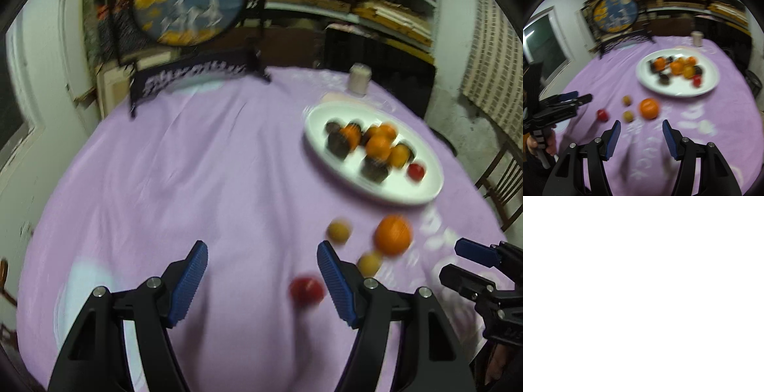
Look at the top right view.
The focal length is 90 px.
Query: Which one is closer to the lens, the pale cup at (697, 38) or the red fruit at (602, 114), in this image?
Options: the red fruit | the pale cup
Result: the red fruit
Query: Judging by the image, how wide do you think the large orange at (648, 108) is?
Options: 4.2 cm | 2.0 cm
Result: 4.2 cm
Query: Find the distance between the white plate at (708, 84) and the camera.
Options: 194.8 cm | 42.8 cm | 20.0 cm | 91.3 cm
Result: 20.0 cm
